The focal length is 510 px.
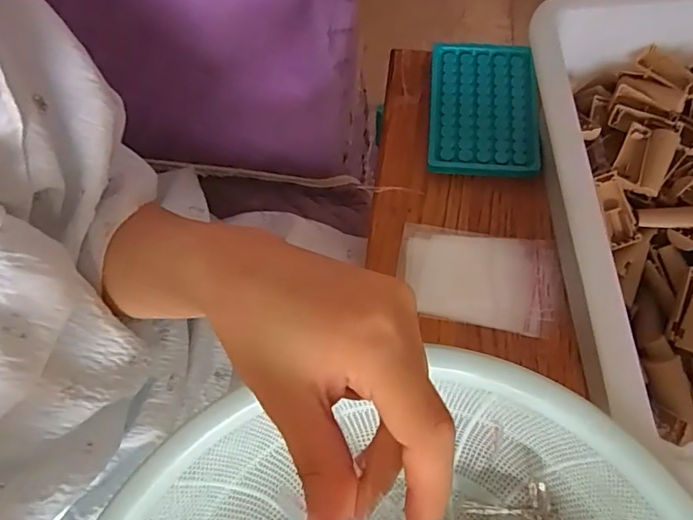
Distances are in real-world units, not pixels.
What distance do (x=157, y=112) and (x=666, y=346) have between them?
428 mm

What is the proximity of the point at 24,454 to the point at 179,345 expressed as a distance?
118 millimetres

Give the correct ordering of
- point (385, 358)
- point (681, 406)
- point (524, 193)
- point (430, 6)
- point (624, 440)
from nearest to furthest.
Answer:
point (385, 358)
point (624, 440)
point (681, 406)
point (524, 193)
point (430, 6)

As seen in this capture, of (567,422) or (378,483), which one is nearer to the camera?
(378,483)

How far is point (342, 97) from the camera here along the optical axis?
524mm

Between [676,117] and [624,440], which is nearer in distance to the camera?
[624,440]

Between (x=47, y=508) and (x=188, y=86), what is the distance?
0.31 metres

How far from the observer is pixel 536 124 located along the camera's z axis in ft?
1.39

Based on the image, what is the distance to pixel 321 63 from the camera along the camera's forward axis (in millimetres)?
439

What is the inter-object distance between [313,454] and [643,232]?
270 mm

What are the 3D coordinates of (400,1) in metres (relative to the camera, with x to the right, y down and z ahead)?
(0.138, -0.646, 1.217)

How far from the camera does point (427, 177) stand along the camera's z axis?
0.43 meters

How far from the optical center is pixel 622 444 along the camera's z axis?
23.6cm

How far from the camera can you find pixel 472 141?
1.391ft

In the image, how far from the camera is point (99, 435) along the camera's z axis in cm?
31.7

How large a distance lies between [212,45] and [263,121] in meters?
0.08

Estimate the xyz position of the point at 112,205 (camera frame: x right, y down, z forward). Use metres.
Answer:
(-0.131, -0.032, 0.302)

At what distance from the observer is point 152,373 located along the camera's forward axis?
37.2 centimetres

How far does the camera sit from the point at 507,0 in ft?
3.71

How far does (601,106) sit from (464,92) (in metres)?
0.12

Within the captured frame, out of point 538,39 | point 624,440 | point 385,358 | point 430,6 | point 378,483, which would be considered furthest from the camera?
point 430,6

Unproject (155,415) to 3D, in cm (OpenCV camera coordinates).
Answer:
(-12.6, 10.4, 36.1)
